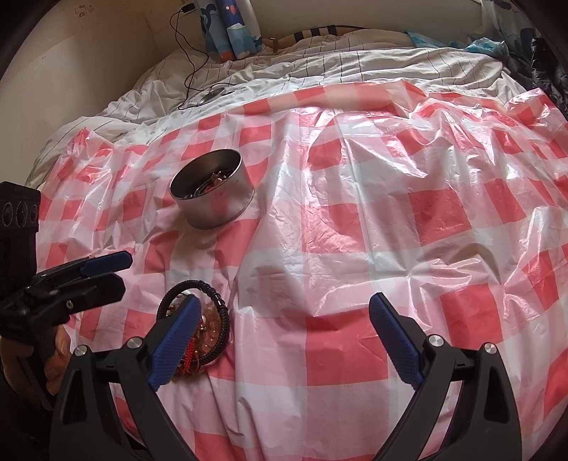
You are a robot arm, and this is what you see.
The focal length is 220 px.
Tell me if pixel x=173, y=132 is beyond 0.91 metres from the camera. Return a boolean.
false
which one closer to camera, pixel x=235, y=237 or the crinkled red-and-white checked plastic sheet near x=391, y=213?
the crinkled red-and-white checked plastic sheet near x=391, y=213
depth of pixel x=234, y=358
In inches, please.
5.8 inches
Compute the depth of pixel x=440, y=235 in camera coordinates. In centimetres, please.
16.4 centimetres
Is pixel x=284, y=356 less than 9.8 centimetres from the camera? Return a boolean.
false
